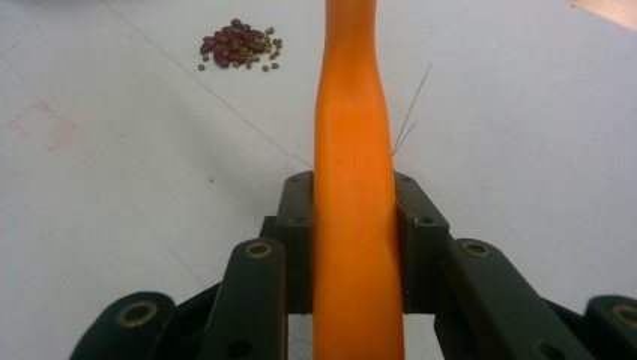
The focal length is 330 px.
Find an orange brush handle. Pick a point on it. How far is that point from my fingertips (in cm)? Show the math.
Where the fingertips would meet: pixel (343, 198), depth ≈ 11.2 cm
Orange brush handle: pixel (356, 311), depth ≈ 7.6 cm
Forward = object depth - fingertip depth = 7.6 - 11.2 = -3.6 cm
Right of the fingertips ≈ 0.0 cm
Down from the fingertips ≈ 2.4 cm
Straight-line distance = sqrt(forward^2 + right^2 + down^2) = sqrt((-3.6)^2 + 0.0^2 + 2.4^2) = 4.3 cm
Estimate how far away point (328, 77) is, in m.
0.112
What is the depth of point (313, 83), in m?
0.252
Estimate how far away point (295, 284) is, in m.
0.079
